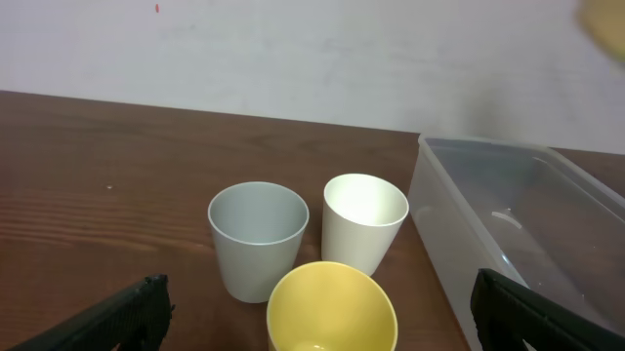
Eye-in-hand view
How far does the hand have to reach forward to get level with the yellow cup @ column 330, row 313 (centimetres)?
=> about 9 centimeters
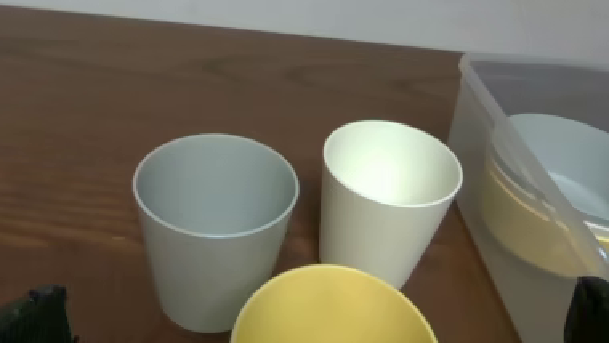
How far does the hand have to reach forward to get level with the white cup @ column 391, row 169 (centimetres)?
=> about 21 centimeters
